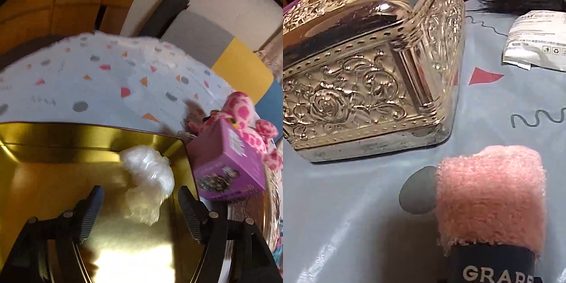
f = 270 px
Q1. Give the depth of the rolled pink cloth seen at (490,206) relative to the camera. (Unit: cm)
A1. roughly 9.8 cm

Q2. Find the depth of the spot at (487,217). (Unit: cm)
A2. roughly 9.6 cm

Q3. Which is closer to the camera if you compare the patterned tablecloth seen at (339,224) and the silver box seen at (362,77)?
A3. the silver box

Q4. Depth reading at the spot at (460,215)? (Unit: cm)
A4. roughly 10.0 cm

